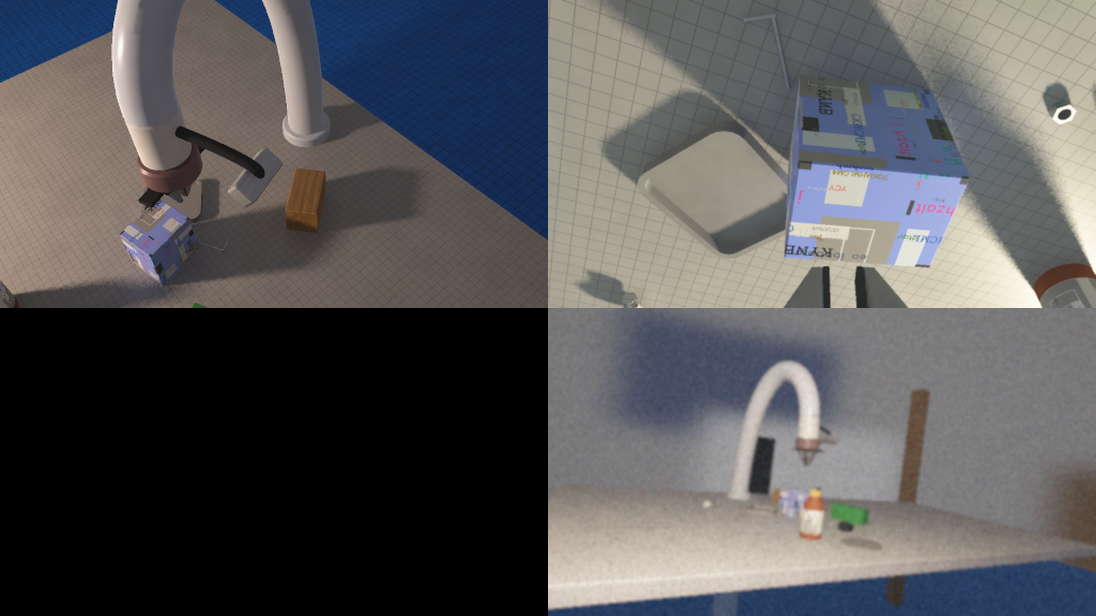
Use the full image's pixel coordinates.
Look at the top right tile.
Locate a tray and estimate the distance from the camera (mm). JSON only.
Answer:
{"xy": [720, 190], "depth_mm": 326}

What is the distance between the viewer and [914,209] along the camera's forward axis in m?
0.23

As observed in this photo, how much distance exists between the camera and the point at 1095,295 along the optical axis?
0.37 meters

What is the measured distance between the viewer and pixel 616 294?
1.314 feet

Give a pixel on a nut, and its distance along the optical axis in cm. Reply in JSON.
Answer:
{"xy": [1066, 115], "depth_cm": 29.6}

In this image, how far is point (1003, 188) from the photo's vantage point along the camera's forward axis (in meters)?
0.34

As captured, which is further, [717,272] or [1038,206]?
[717,272]

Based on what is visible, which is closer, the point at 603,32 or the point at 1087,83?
the point at 603,32

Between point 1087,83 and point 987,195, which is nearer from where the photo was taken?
point 1087,83

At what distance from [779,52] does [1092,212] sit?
0.27 metres

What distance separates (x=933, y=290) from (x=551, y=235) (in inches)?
12.62

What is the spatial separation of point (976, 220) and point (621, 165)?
0.872ft

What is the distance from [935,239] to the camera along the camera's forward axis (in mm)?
243

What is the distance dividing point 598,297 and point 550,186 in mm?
130

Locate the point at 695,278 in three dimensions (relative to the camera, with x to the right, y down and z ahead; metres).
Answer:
(-0.108, 0.106, 0.390)

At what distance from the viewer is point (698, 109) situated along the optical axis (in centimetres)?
28.8

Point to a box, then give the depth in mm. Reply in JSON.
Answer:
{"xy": [870, 174], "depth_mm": 214}

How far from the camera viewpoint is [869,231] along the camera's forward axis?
0.24 meters

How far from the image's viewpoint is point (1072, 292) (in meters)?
0.37

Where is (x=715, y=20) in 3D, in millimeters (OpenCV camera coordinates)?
(-59, -74, 254)
